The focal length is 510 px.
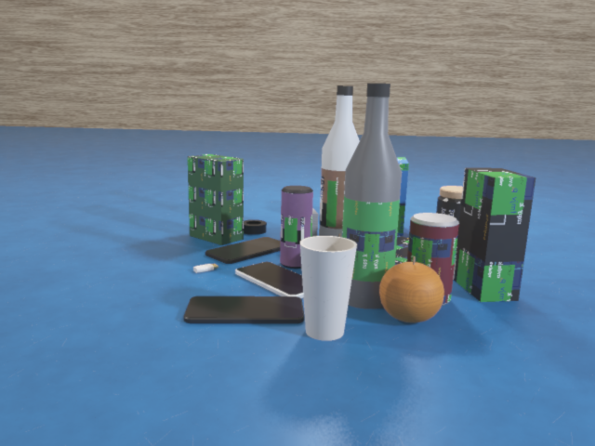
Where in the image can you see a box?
(216,198)

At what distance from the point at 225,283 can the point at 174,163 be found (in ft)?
4.53

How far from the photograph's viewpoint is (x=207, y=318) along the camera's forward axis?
0.65 metres

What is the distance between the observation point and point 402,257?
0.87m

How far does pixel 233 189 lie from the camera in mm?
979

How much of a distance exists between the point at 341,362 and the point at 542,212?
3.269 feet

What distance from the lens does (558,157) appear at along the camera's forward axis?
2.64 metres

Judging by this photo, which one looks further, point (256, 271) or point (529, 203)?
point (256, 271)

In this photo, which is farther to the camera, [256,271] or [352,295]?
[256,271]

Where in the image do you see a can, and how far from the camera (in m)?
(434, 245), 0.696 m

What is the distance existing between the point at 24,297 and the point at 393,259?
20.30 inches

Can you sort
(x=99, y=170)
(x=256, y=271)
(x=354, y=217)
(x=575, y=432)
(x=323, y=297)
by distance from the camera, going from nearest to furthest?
(x=575, y=432), (x=323, y=297), (x=354, y=217), (x=256, y=271), (x=99, y=170)

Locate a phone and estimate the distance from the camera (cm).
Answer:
[273,279], 78.9 cm

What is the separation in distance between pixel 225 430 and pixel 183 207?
0.90m

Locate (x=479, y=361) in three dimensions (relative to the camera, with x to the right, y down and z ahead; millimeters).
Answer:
(203, 155, 575)

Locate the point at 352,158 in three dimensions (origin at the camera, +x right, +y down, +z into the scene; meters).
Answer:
(0.074, -0.086, 0.688)

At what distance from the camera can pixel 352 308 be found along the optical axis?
71.1 cm

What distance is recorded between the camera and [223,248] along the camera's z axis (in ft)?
3.07

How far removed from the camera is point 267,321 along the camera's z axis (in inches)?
25.70

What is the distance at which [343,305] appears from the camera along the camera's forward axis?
1.995 feet
